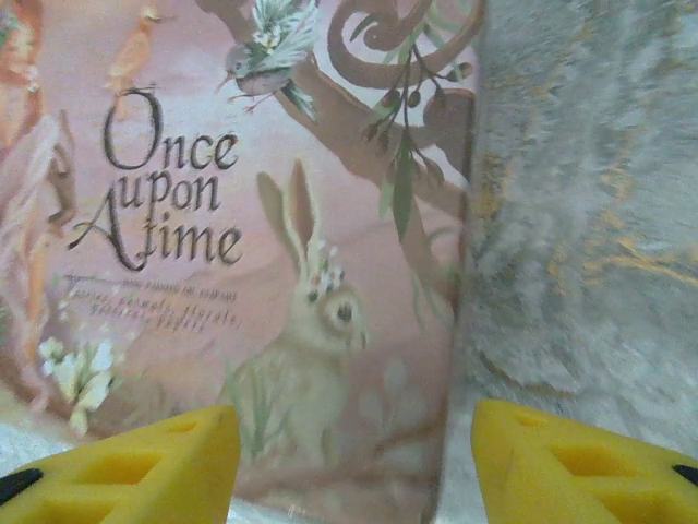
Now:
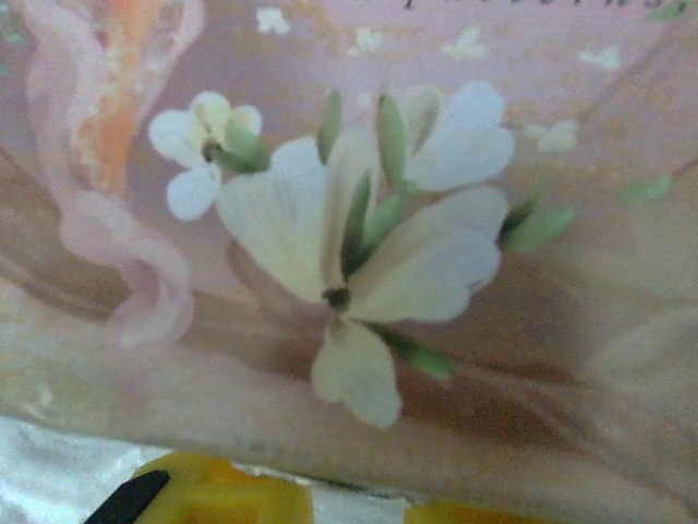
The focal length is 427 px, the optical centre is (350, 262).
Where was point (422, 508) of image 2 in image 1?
on the gripper
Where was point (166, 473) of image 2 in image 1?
on the gripper
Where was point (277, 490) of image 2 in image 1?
on the gripper
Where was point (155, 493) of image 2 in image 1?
on the gripper
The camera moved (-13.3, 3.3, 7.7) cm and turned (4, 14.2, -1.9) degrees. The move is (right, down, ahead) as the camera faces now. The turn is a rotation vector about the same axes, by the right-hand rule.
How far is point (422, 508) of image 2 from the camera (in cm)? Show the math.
Match in image 1: it moves with the camera, so can't triangulate
Depth by eye ≈ 6.0 cm
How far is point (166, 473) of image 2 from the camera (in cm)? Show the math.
Match in image 1: it moves with the camera, so can't triangulate
Depth by eye ≈ 6.4 cm
